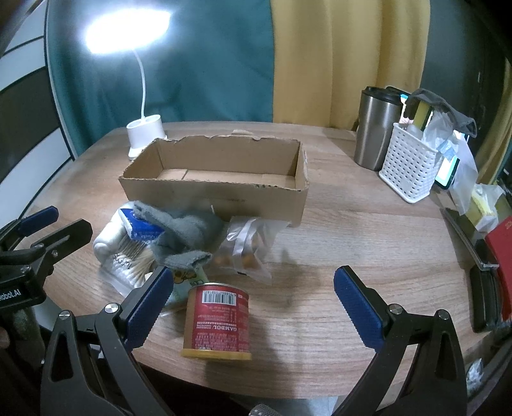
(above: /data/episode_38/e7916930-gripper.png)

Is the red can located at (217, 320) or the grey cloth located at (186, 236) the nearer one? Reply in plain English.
Going with the red can.
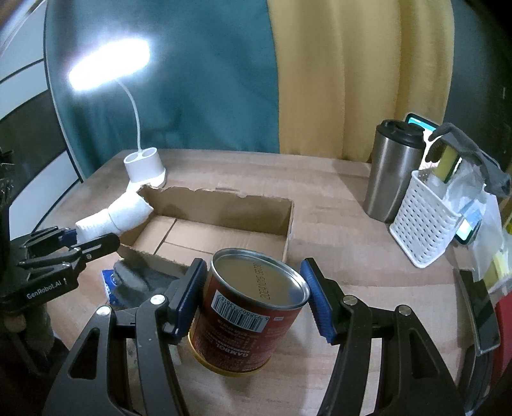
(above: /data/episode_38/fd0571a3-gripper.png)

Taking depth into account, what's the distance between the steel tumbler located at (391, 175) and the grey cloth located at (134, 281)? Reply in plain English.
It comes to 37.8 centimetres.
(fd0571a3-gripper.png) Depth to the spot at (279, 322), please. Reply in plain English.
Approximately 7.6 centimetres.
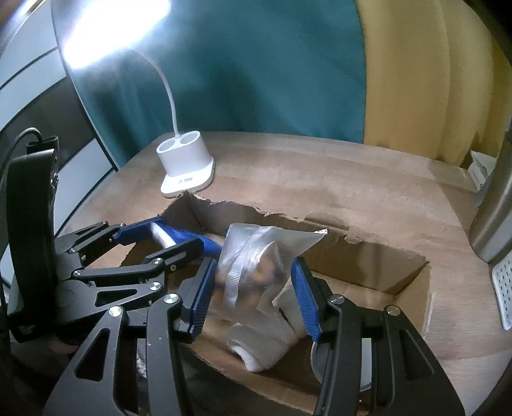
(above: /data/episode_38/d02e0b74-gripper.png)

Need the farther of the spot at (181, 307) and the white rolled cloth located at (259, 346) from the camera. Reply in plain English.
The white rolled cloth located at (259, 346) is further away.
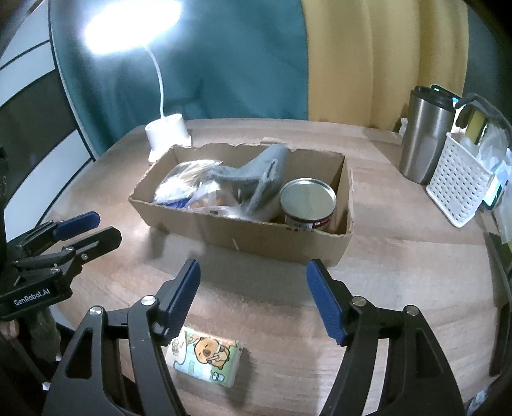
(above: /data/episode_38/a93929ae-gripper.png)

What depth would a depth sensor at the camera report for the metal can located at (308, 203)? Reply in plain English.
17.6 centimetres, roughly.
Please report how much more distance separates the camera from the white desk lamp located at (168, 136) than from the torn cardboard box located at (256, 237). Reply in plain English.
Around 20.2 centimetres, I think.
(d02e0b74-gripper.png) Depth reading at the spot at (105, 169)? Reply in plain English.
Approximately 49.9 centimetres.
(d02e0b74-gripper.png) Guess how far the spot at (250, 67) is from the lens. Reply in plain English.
30.4 centimetres, roughly.
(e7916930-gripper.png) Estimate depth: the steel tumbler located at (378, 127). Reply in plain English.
Depth: 28.8 centimetres.
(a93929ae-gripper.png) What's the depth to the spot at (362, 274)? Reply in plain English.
I'd say 18.4 centimetres.
